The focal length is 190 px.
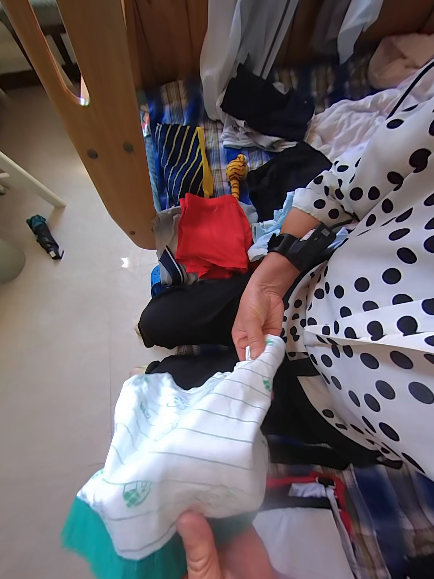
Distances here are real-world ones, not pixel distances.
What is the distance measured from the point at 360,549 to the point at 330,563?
105 millimetres

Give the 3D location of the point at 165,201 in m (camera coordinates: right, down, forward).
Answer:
(-0.156, -0.268, 0.593)

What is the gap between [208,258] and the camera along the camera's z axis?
1.575ft

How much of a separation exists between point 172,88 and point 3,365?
4.361 feet

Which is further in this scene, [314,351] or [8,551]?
[8,551]

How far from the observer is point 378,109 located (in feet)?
1.832

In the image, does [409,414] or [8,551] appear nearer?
[409,414]

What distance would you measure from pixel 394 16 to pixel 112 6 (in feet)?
2.774

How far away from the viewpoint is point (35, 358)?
0.897 m

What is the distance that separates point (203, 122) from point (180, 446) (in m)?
0.840

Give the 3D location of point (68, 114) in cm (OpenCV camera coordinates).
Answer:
(-21.7, -25.6, 28.5)

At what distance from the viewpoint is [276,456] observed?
1.312ft

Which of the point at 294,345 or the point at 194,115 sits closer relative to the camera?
the point at 294,345

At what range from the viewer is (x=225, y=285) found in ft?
1.441

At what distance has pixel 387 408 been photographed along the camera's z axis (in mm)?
179

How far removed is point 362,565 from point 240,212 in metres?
0.776

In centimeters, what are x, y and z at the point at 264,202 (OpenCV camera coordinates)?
(13.9, -25.8, 57.4)

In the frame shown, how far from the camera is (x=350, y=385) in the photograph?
21.6 centimetres

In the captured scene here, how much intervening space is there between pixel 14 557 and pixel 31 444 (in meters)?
0.311

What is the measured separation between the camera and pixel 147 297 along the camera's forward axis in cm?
92.4

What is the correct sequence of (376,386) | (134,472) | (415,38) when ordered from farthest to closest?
(415,38)
(376,386)
(134,472)

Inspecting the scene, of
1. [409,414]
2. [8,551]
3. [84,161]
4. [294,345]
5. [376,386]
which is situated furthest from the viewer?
[8,551]

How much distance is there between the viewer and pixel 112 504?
0.122m
